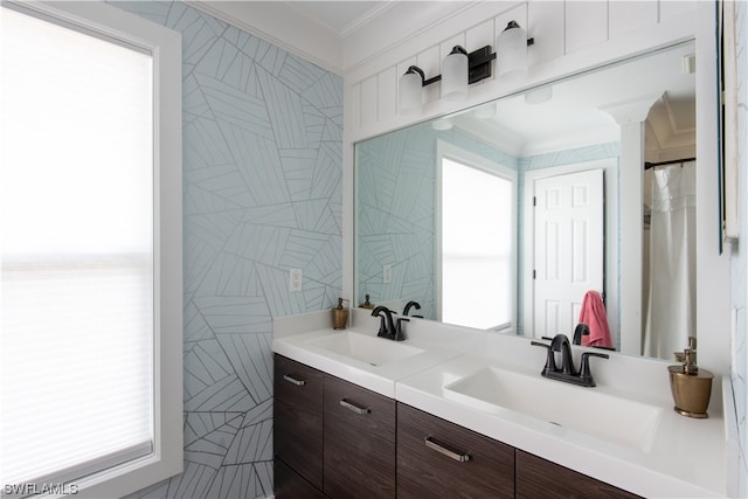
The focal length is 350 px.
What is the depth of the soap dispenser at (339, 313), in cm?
197.2
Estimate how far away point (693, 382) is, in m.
0.948
